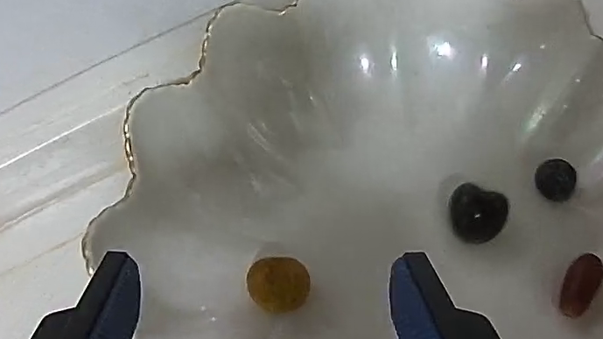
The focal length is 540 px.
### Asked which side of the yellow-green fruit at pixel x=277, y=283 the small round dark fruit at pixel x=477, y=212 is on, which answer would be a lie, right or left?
left

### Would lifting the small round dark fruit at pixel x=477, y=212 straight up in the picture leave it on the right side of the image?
yes

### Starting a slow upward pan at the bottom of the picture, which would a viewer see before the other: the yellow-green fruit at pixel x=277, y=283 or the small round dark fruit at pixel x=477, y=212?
the yellow-green fruit

